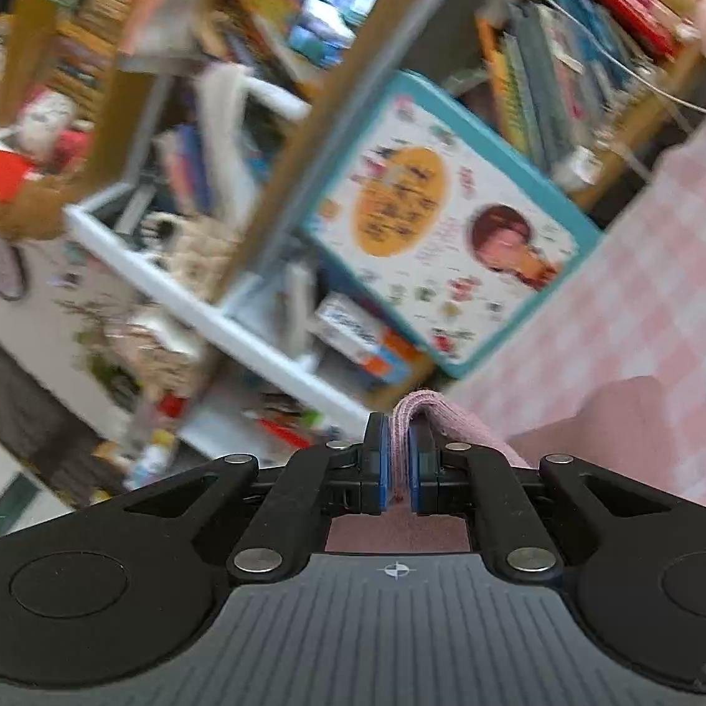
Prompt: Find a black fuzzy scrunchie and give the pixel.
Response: The camera can't see the black fuzzy scrunchie from here.

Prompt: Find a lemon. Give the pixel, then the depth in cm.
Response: I can't tell, because I don't see any lemon.

Prompt: Locate the teal-framed picture book and estimate the distance from the camera (cm).
Response: (447, 236), 51.4 cm

